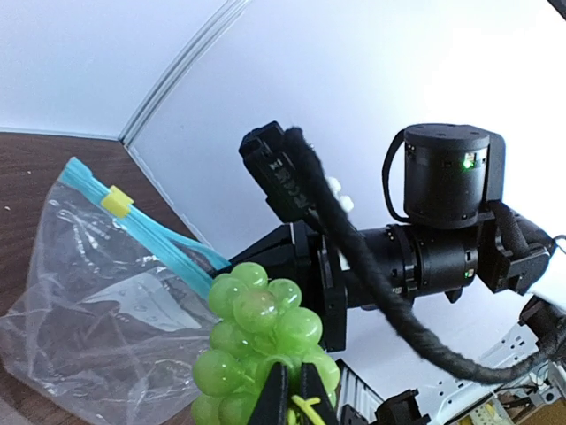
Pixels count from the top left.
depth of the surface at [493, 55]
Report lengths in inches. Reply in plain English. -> It's about 17.6 inches away.
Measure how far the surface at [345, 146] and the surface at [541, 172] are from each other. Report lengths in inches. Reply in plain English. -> 16.9 inches or so.
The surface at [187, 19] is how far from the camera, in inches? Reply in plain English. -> I'd estimate 19.5 inches.
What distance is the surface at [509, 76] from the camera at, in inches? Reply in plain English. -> Maybe 17.6 inches.
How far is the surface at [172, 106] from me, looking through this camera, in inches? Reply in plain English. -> It's 23.6 inches away.
